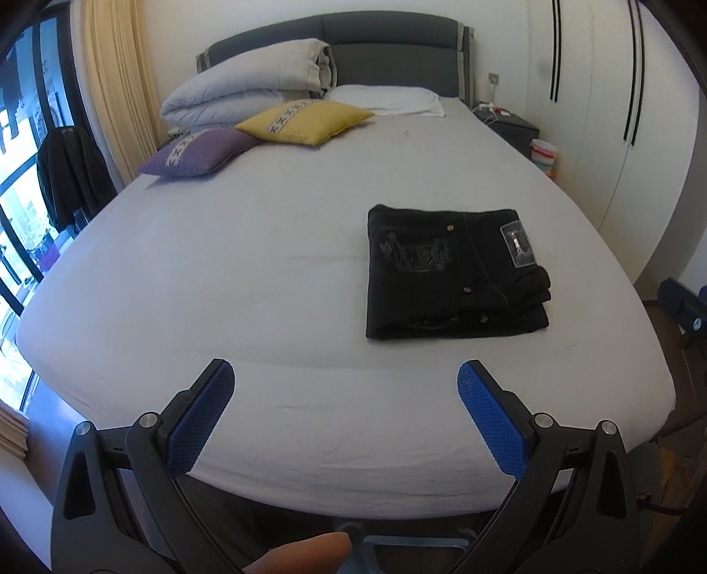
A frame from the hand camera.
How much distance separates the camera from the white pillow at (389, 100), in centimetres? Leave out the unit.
126.2
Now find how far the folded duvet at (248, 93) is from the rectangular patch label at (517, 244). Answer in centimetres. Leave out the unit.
146.1
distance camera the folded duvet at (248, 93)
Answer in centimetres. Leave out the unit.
110.5
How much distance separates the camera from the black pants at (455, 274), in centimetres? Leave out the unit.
32.7
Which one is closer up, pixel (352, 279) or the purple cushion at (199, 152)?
pixel (352, 279)
